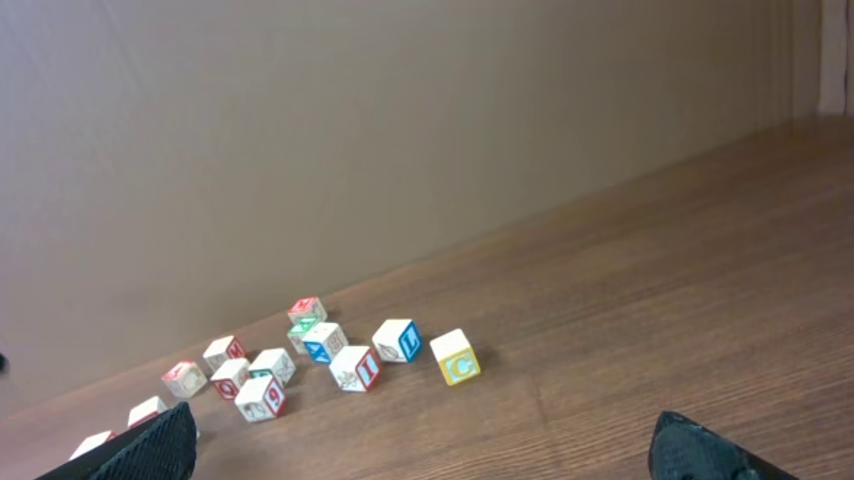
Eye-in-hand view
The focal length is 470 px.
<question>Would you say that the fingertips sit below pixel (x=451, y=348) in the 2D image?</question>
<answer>Yes</answer>
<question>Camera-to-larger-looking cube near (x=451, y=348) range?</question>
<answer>~15.2 inches</answer>
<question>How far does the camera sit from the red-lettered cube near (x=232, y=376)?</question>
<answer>~19.1 inches</answer>
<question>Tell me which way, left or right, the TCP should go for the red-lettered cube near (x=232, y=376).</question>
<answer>Left</answer>
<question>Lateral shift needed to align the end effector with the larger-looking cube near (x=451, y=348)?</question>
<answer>Right by 0.8 inches</answer>
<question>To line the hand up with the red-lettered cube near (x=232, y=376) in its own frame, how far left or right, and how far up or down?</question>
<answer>Left by 7.9 inches / down by 9.4 inches</answer>
